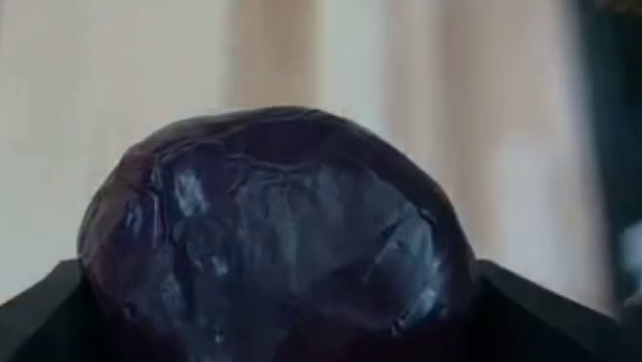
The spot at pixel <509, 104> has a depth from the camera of 317 millimeters.
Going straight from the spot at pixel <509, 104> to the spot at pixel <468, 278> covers 236 millimeters.
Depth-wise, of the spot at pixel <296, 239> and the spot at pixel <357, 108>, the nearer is the spot at pixel <296, 239>.
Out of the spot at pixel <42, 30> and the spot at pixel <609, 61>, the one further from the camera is the spot at pixel <609, 61>.
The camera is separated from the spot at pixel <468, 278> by 96 millimeters.
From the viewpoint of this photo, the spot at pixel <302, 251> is 87 millimeters away.
